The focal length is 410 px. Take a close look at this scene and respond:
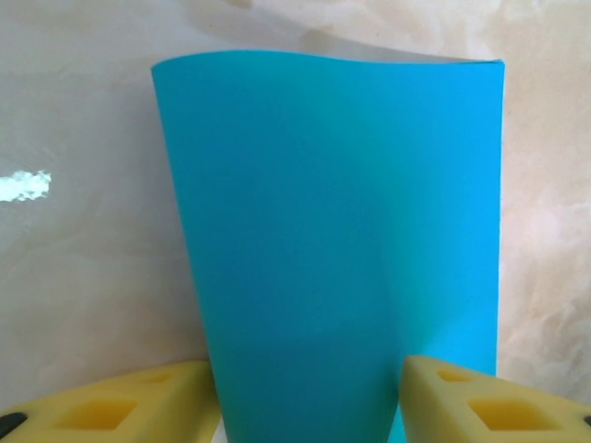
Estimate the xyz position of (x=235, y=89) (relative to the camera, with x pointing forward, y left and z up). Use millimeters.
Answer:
(74, 11, 24)

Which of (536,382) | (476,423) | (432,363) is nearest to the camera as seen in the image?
(476,423)

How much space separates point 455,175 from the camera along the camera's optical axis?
103 millimetres

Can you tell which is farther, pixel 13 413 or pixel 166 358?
pixel 166 358

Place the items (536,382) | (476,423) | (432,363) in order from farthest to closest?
(536,382), (432,363), (476,423)

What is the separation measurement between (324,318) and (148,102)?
5.4 cm

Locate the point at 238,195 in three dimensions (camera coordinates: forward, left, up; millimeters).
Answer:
(76, 11, 5)

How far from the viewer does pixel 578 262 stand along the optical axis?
13.1 centimetres

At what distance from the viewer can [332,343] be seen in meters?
0.086

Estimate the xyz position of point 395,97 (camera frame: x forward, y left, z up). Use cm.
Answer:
(9.2, -2.3, 2.8)

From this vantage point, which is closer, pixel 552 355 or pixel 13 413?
pixel 13 413

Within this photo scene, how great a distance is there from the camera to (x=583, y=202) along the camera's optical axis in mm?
126

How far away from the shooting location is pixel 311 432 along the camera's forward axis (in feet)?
0.286

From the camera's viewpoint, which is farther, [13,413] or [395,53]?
[395,53]

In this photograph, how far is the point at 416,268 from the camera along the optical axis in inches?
4.01

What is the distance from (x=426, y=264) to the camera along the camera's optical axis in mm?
104

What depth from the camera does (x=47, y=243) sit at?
0.074 metres

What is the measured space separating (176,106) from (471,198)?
77mm

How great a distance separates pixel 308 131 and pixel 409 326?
0.056 metres

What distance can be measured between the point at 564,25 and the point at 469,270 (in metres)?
0.072

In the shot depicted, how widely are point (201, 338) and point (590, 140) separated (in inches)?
4.96

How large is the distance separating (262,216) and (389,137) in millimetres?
36

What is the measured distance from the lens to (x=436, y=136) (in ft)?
0.322
